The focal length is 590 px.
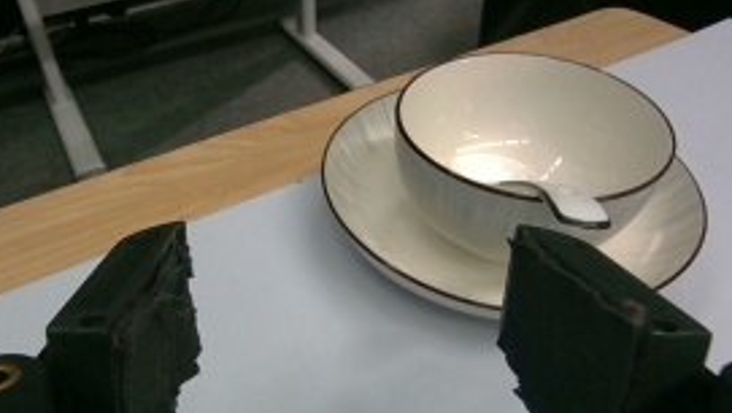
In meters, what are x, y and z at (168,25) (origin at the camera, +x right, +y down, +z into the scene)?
(-0.659, -0.603, 1.932)

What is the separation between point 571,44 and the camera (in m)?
0.524

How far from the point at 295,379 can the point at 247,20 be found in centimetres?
189.3

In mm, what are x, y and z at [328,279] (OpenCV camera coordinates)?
(-19, 36, 285)

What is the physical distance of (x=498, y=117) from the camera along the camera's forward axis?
0.312 metres

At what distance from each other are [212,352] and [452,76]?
175mm

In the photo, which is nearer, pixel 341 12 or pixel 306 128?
pixel 306 128

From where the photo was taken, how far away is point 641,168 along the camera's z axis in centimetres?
26.7

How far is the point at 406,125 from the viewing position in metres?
0.277

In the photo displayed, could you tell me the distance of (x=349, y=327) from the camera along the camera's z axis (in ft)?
0.864

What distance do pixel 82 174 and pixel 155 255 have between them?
4.443 ft

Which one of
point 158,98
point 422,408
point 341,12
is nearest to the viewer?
point 422,408

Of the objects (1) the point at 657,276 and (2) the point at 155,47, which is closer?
(1) the point at 657,276

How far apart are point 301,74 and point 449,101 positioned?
1.466 m

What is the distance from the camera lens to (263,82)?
167.1 cm

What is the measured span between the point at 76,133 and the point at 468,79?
4.368 ft

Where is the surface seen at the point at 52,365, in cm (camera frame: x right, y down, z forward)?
(-3.9, 2.0, 6.7)

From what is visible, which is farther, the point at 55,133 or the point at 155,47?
the point at 155,47

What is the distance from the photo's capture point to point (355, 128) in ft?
1.093

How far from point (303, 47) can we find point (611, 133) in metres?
1.588

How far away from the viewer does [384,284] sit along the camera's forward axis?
0.285m

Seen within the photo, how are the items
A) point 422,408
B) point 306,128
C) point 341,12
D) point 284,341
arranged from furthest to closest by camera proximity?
point 341,12, point 306,128, point 284,341, point 422,408

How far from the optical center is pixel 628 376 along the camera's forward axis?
7.6 centimetres
